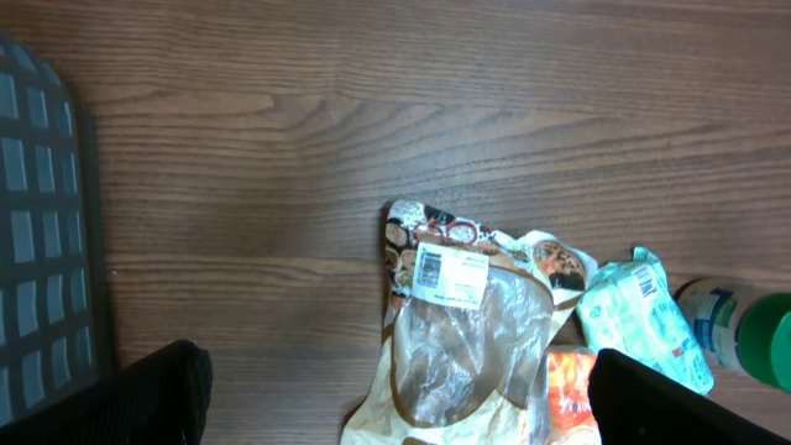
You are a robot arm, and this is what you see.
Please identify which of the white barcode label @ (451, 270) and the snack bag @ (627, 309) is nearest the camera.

Looks like the white barcode label.

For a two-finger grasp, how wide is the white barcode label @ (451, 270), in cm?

My estimate is 4.7 centimetres.

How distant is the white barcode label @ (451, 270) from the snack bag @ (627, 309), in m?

The distance is about 0.153 metres.

